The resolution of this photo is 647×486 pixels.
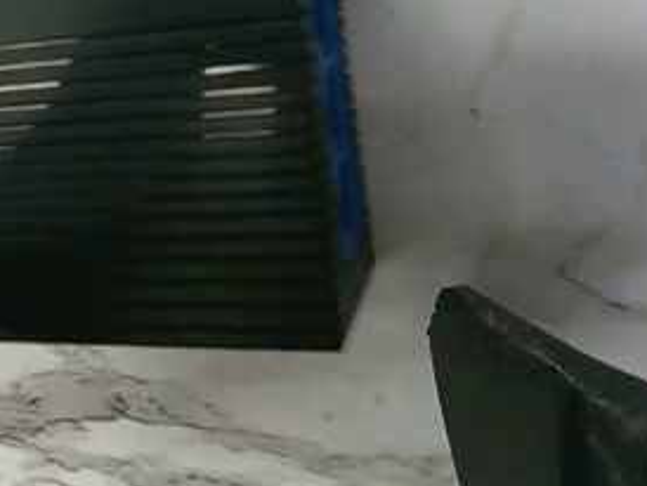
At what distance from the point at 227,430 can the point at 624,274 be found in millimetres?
81

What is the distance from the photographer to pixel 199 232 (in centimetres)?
13.4

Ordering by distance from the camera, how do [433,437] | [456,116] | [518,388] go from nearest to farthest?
1. [518,388]
2. [456,116]
3. [433,437]

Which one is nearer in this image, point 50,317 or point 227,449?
point 50,317

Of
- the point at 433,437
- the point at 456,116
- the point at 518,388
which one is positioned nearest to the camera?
the point at 518,388

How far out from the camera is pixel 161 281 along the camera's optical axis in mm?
140

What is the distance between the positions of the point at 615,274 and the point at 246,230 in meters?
0.061

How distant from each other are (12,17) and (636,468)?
94mm

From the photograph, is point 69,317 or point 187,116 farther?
point 69,317

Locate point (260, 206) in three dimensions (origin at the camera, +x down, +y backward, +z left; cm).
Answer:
(-0.5, -13.0, 0.9)

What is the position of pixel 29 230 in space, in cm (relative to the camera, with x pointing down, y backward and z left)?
(-0.2, -14.1, 4.6)

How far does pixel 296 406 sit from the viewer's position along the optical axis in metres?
0.181

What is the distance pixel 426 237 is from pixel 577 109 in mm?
32

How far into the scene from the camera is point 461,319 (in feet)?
0.452

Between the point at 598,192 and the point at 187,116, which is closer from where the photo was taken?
the point at 187,116

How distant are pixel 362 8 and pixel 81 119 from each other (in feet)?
0.150

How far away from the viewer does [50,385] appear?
0.628 feet

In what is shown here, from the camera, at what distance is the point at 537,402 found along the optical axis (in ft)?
0.361

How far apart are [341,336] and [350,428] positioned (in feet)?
0.157

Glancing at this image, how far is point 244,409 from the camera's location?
184 mm

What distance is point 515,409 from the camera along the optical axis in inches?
4.58

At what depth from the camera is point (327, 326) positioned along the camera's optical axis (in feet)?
0.450

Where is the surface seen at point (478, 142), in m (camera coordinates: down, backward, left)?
(-0.016, -0.148, -0.024)
